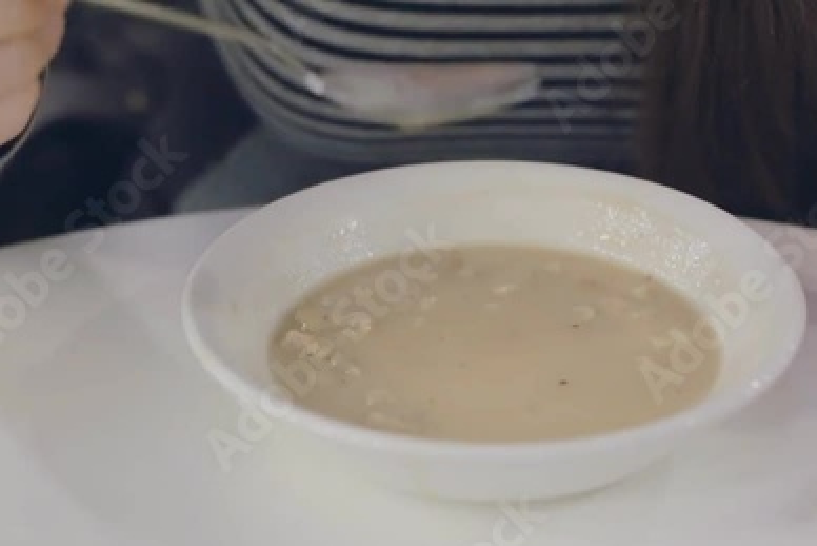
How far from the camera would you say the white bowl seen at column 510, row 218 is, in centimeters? Roughly 67.2 cm.
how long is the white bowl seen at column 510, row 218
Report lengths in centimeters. Roughly 20.0 cm.
